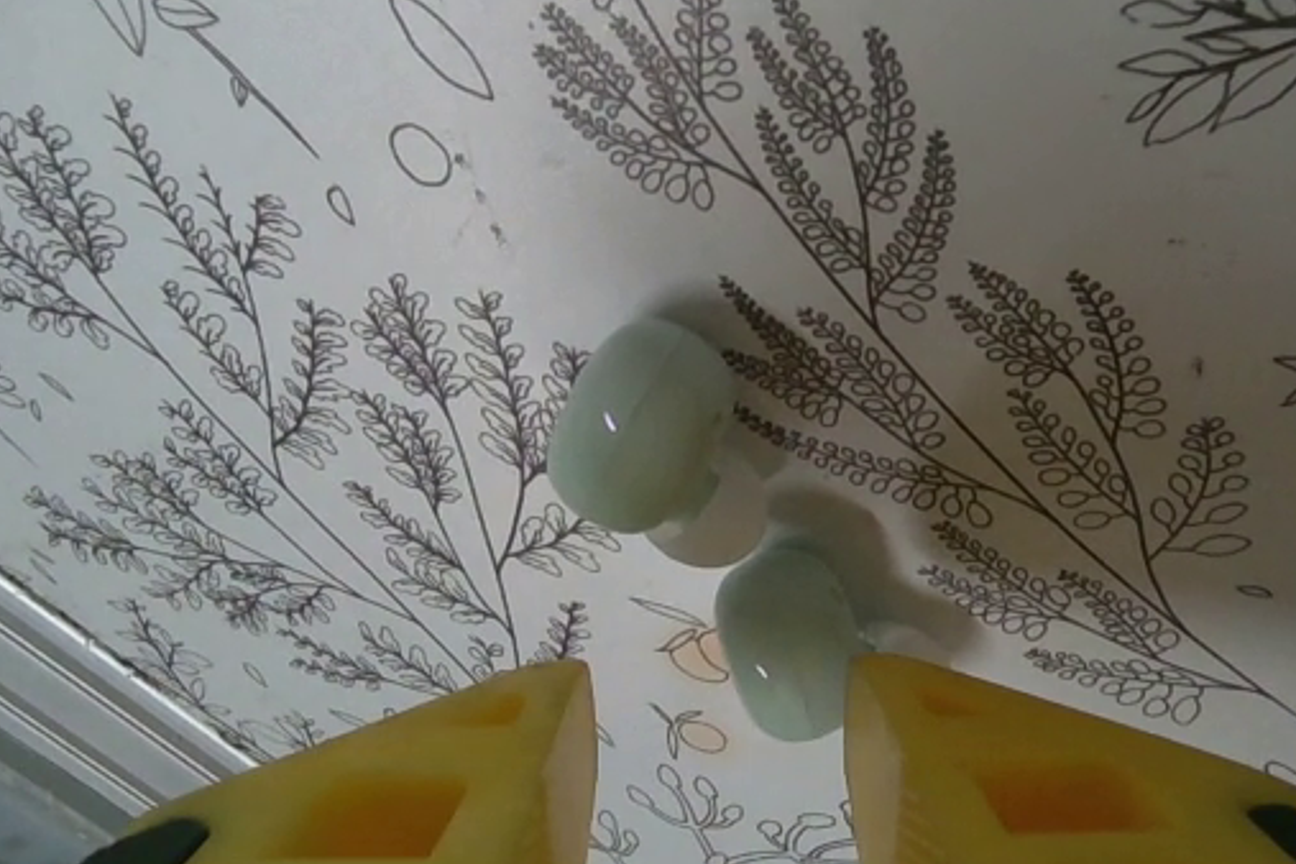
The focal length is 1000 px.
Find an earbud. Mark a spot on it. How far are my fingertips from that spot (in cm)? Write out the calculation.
Where the fingertips would meet: pixel (720, 704), depth: about 9.3 cm
Earbud: pixel (640, 463), depth: about 8.6 cm
Forward = object depth - fingertip depth = 8.6 - 9.3 = -0.7 cm
Right of the fingertips: about -0.7 cm
Down from the fingertips: about -2.4 cm
Distance = sqrt(forward^2 + right^2 + down^2) = sqrt((-0.7)^2 + (-0.7)^2 + (-2.4)^2) = 2.6 cm
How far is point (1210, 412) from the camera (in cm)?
8.4
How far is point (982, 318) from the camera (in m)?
0.085
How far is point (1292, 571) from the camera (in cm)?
9.1
